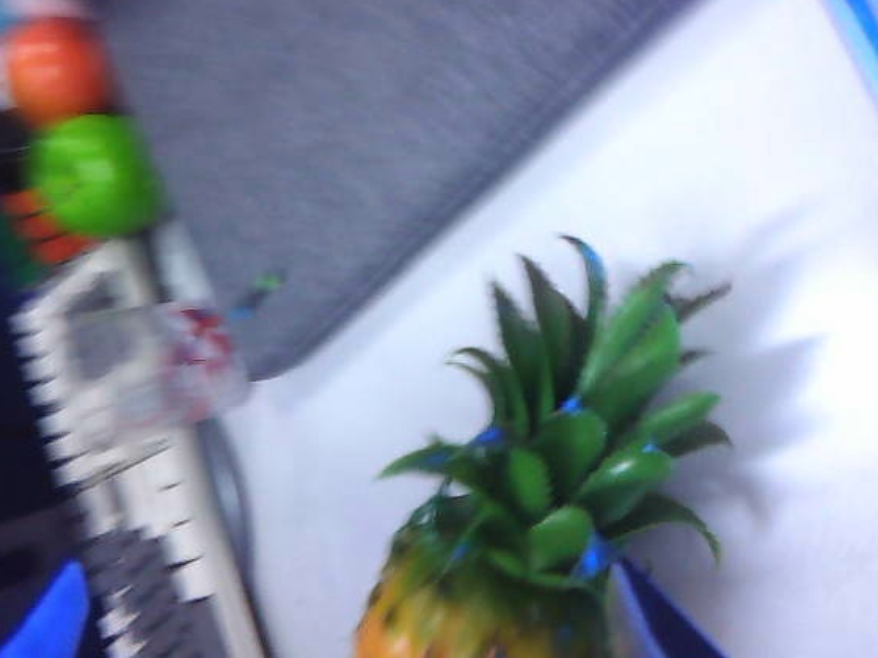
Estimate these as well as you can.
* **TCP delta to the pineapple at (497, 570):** right: 1.4 in, down: 4.0 in and forward: 3.2 in
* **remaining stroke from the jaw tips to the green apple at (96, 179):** 13.8 in
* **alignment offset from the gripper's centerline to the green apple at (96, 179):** left: 7.3 in and down: 3.1 in
